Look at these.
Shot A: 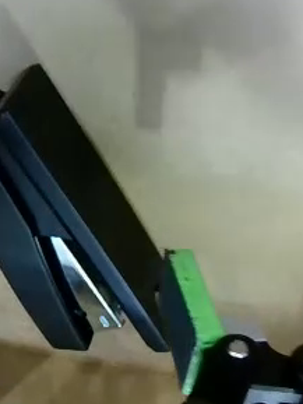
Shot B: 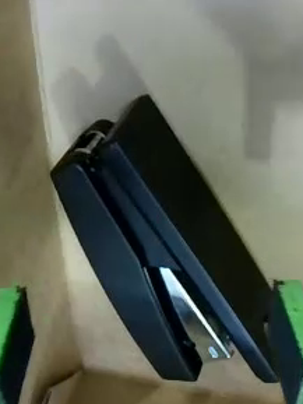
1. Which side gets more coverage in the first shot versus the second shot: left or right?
Right.
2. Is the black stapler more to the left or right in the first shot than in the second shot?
Left.
